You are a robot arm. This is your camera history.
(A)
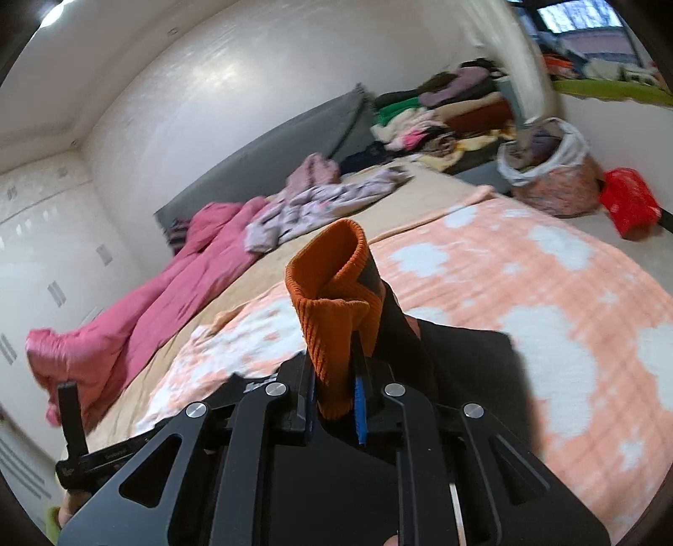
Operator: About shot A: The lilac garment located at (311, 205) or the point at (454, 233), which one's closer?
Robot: the point at (454, 233)
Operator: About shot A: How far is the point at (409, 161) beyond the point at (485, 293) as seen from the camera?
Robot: around 41.8in
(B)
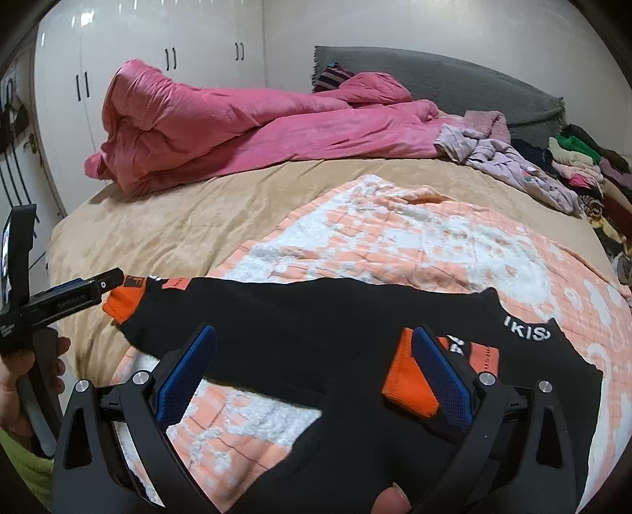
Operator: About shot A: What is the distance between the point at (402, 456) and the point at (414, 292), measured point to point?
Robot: around 14.6in
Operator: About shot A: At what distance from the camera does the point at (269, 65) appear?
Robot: around 63.8in
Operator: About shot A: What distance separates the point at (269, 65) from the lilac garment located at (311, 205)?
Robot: around 67.3in
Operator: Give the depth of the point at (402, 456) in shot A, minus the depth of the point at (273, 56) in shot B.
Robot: -73.6in
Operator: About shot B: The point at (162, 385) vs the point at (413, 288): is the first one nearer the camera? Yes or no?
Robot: yes
